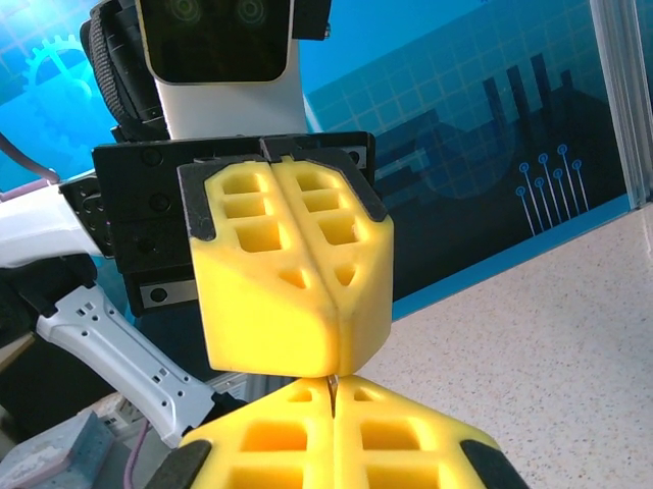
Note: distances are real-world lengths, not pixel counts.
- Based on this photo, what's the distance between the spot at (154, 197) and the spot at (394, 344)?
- 574 mm
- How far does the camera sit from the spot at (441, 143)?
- 695 mm
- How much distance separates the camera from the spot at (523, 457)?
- 401 mm
